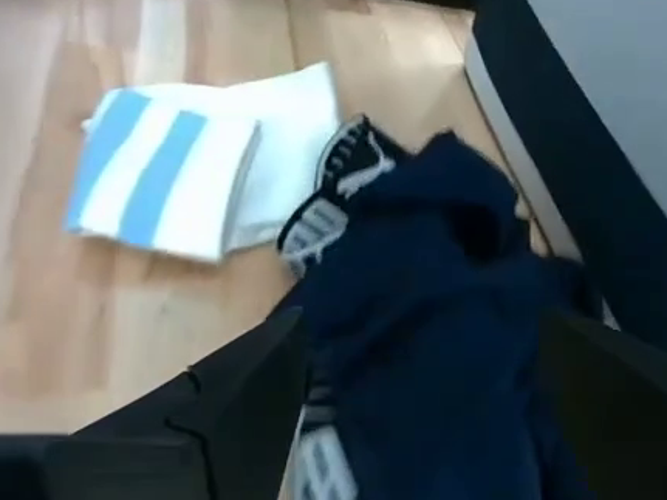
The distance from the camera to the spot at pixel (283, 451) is 0.090 m.
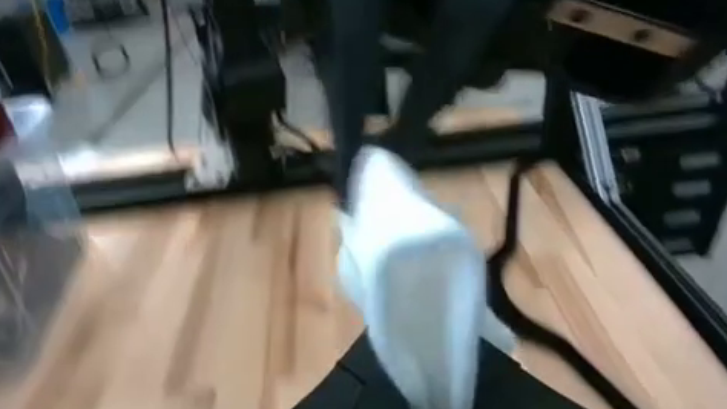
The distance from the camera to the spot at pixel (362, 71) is 0.112 m.
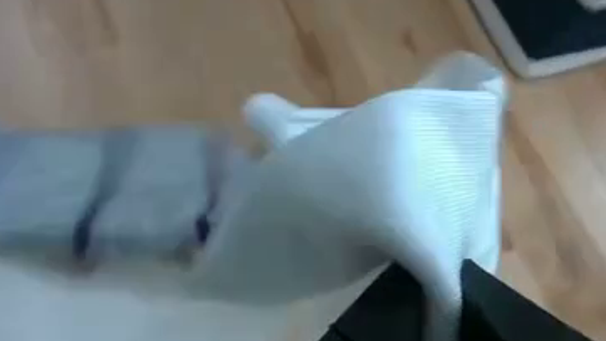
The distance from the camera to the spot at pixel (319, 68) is 0.348 m.
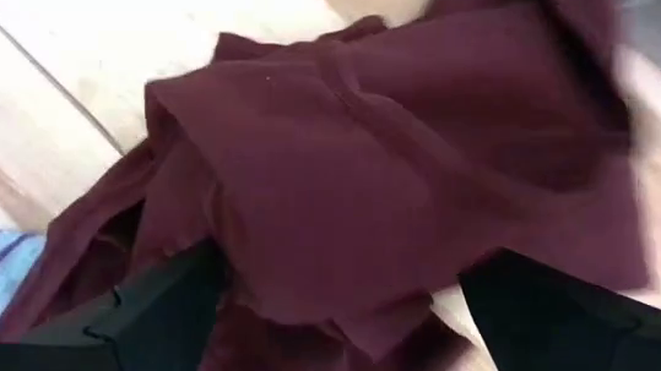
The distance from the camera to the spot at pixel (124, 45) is 0.135 m.
